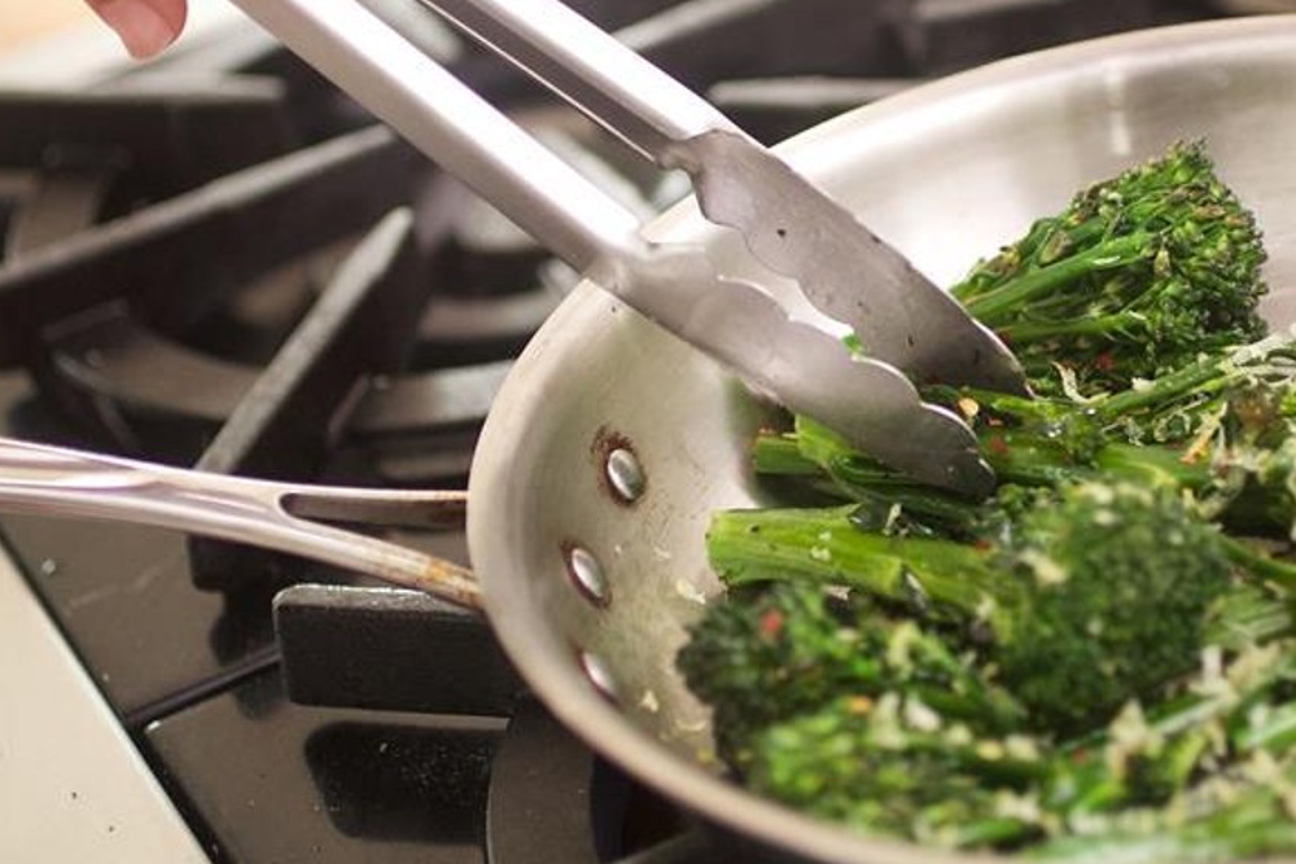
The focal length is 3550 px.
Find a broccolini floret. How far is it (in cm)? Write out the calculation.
Pixel: (1024, 591)
Edges: (705, 543), (1207, 608)
Span in pixels = sqrt((1207 - 705)^2 + (608 - 543)^2) = 506 px
Actual span: about 8.7 cm
Distance = focal length * actual span / span in pixels = 3550 * 8.7 / 506 = 61.0 cm
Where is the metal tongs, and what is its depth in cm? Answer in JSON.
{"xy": [517, 158], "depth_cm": 60.8}
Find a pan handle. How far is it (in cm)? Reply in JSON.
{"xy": [223, 510], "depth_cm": 62.6}
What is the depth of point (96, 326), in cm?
80.5
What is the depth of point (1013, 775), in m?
0.598
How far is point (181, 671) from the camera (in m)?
0.708
